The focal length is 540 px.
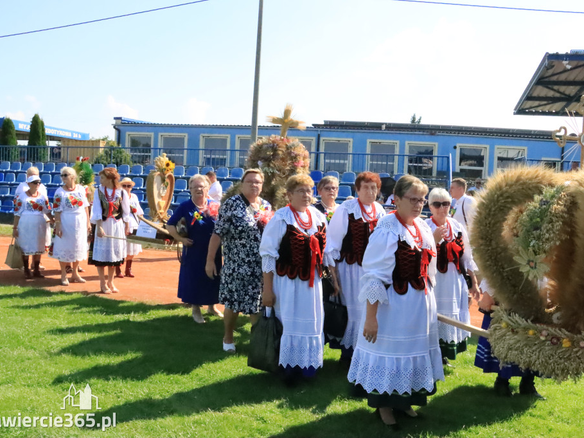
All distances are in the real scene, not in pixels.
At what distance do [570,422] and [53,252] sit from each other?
8091 mm

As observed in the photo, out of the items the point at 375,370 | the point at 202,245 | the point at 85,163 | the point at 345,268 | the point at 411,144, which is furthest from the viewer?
the point at 411,144

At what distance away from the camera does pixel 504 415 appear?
181 inches

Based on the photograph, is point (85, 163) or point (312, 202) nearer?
point (312, 202)

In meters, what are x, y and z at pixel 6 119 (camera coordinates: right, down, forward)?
(-16.96, -5.89, 32.50)

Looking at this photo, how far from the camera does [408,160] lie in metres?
16.7

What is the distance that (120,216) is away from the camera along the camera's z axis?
919 cm

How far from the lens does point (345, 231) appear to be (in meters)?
5.67

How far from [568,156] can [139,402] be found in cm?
1806

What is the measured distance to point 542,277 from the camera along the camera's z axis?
9.85ft

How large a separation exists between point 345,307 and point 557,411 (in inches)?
85.2

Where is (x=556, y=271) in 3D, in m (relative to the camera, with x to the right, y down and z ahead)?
(1.49, 0.29, 3.01)

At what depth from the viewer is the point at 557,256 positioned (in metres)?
2.96

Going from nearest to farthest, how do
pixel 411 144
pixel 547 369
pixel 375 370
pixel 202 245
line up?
pixel 547 369 → pixel 375 370 → pixel 202 245 → pixel 411 144

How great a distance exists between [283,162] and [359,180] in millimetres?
1362

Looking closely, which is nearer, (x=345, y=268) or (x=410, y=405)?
(x=410, y=405)

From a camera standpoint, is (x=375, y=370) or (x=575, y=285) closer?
(x=575, y=285)

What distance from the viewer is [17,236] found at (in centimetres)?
972

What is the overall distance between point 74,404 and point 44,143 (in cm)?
3342

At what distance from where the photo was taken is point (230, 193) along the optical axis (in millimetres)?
6535

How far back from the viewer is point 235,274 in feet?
19.3

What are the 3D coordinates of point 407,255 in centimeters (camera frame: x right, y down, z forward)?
(88, 28, 409)

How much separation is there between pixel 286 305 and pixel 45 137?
3523 cm
